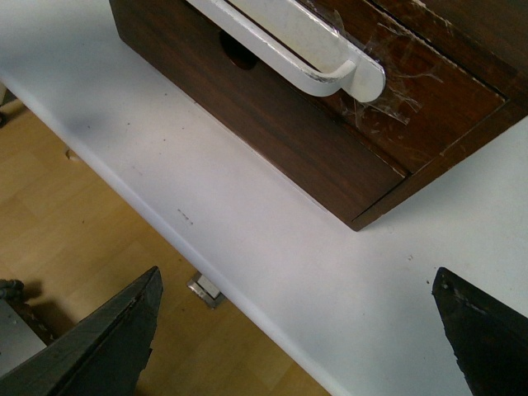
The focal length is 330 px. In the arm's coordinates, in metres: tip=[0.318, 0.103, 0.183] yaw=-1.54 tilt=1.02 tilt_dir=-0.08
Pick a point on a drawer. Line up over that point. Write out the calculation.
Drawer: pixel (429, 107)
Where the gripper would land: (202, 364)
Error right in the image ≈ 0.093 m
Error up in the image ≈ 0.112 m
Image right, in the arm's axes = (cos(yaw), sin(yaw)) = (cos(-1.54), sin(-1.54)) = (0.031, -1.000)
Image up, in the arm's axes = (-sin(yaw), cos(yaw)) = (1.000, 0.031)
Move = error right × image right + error up × image up = 0.093 × (0.031, -1.000) + 0.112 × (1.000, 0.031) = (0.115, -0.090) m
Target = tip + move = (0.318, 0.103) + (0.115, -0.090) = (0.433, 0.013) m
Distance to move = √(0.115² + (-0.090)²) = 0.146 m
Lined up to begin with (within 0.02 m)? 0.146 ≥ 0.02, so no
